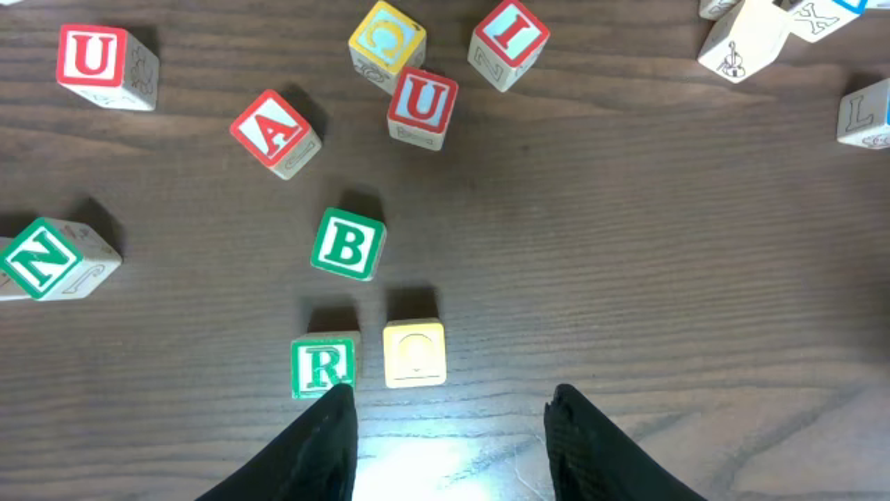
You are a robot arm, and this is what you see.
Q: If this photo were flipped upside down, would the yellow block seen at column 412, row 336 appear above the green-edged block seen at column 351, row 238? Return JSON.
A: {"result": "yes"}
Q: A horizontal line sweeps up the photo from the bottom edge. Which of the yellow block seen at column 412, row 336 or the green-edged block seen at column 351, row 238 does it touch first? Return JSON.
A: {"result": "the yellow block"}
